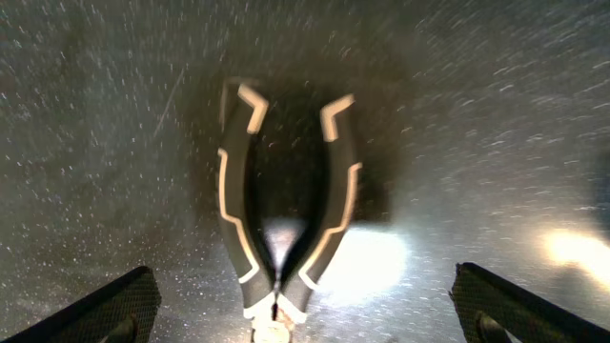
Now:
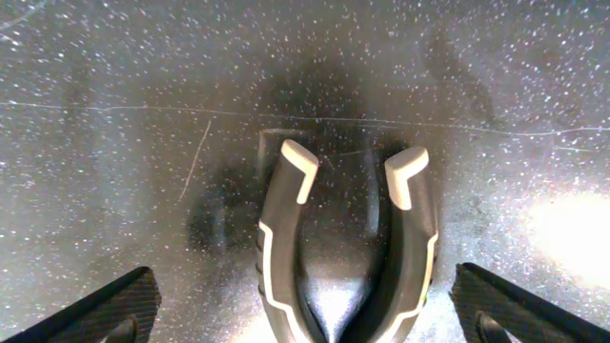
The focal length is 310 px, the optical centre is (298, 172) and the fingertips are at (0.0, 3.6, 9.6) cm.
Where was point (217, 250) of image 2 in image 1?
[184, 180]
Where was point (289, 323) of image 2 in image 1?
[238, 235]
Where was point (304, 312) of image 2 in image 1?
[254, 236]
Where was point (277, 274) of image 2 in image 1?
[230, 192]
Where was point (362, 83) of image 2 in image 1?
[305, 44]
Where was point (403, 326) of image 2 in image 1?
[331, 240]
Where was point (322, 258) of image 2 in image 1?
[272, 193]
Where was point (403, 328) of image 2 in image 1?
[331, 241]
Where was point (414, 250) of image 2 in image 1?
[337, 173]
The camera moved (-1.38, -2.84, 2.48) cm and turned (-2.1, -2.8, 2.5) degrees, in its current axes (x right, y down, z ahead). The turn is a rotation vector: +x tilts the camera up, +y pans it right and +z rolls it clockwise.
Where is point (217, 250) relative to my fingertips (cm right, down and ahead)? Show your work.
In image 1: (184, 180)
Lens distortion: small
With the camera's turn undone = (184, 180) rotated by (2.1, 2.8, -2.5) degrees = (201, 173)
Parallax in y = 173 - 250 = -77 px
Pixels from centre = 173 - 172 = 1 px
Depth = (focal length × move down - pixels from centre × move ahead) / parallax = (310 × (-2.84) - 1 × 2.48) / (-77) = (-880.4 - 2.48) / (-77) = -882.88 / (-77) = 11.5 cm
Right of the camera = (x - centre x) × depth / focal length = (217 - 298) × 11.5 / 310 = -3.0 cm
Down from the camera = (y - centre y) × depth / focal length = (250 - 172) × 11.5 / 310 = 2.9 cm
Offset = (right, down, depth) - fingertips = (-3.0, 2.9, 11.5) - (0.0, 3.6, 9.6) = (-3.0, -0.7, 1.9) cm
Between the fingers? no
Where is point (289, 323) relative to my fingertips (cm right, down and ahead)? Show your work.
In image 1: (238, 235)
Lens distortion: small
With the camera's turn undone = (238, 235) rotated by (2.1, 2.8, -2.5) degrees = (256, 225)
Parallax in y = 225 - 323 = -98 px
Pixels from centre = 225 - 172 = 53 px
Depth = (focal length × move down - pixels from centre × move ahead) / parallax = (310 × (-2.84) - 53 × 2.48) / (-98) = (-880.4 - 131.44) / (-98) = -1011.84 / (-98) = 10.3 cm
Right of the camera = (x - centre x) × depth / focal length = (289 - 298) × 10.3 / 310 = -0.3 cm
Down from the camera = (y - centre y) × depth / focal length = (323 - 172) × 10.3 / 310 = 5.0 cm
Offset = (right, down, depth) - fingertips = (-0.3, 5.0, 10.3) - (0.0, 3.6, 9.6) = (-0.3, 1.4, 0.7) cm
Between the fingers? maybe
